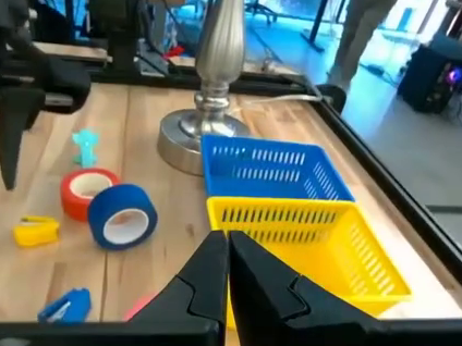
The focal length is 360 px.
To sit at the horizontal centre of the frame, the red roll at pixel (85, 182) should move right.
To be horizontally centred in the photo, the blue tape roll at pixel (121, 218) would need to move right.
Seen from the camera, the offset of the yellow tray at pixel (313, 231) from the blue tape roll at pixel (121, 218) is 19 centimetres to the right, 2 centimetres down and 3 centimetres forward.
